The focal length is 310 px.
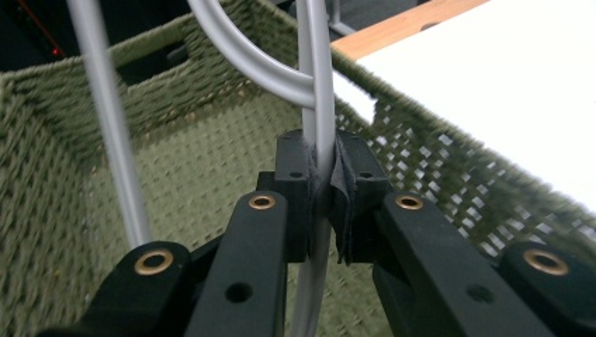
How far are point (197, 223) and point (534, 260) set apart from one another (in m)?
0.27

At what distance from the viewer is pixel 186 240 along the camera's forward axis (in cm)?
27.4

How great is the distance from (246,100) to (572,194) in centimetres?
35.1

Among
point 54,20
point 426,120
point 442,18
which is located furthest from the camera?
point 54,20

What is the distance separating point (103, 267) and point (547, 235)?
318mm

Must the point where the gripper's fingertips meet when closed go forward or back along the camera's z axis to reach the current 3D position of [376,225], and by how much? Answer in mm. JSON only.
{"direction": "back", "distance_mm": 27}

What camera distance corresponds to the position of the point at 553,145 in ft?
0.96

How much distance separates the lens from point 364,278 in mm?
233

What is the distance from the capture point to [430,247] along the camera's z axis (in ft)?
0.20

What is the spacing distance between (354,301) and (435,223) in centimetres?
17.6

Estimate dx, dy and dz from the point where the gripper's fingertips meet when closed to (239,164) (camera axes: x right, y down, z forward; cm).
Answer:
(-7.2, -0.6, 21.5)

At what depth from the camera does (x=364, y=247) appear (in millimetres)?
88

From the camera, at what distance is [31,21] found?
140.8cm

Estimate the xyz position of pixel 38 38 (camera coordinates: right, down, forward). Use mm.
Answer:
(-1243, -625, 1452)

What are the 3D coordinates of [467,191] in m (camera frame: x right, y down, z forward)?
(0.094, 0.013, 0.170)

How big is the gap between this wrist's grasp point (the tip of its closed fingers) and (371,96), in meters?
0.12

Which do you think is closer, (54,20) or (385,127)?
(385,127)

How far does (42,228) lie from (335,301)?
23.1 centimetres

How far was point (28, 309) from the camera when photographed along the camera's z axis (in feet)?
0.61

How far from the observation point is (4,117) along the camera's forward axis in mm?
258

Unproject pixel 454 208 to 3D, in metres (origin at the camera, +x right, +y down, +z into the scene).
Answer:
(0.096, 0.024, 0.186)

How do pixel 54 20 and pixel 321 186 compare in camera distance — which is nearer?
pixel 321 186

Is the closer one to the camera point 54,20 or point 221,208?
point 221,208

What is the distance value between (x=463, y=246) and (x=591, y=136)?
34.3cm

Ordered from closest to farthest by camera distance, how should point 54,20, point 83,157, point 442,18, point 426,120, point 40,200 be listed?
point 426,120 → point 40,200 → point 83,157 → point 442,18 → point 54,20

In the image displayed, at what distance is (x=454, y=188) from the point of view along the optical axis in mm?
177

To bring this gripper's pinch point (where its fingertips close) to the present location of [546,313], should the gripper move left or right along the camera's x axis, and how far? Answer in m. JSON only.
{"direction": "right", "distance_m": 0.034}
